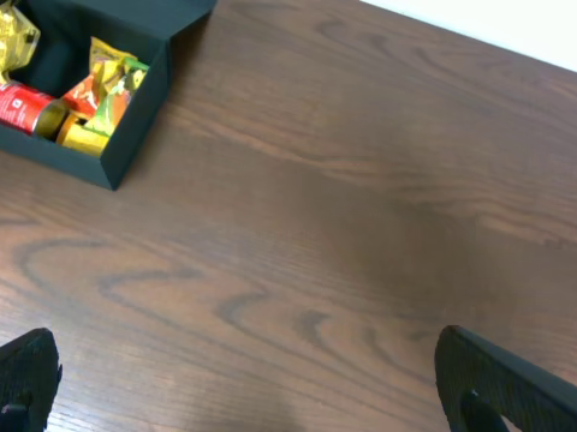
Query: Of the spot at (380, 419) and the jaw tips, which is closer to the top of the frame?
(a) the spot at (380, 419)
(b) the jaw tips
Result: b
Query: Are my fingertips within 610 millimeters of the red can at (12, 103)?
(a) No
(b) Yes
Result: b
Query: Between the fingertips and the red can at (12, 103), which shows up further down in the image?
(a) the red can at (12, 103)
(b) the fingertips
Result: b
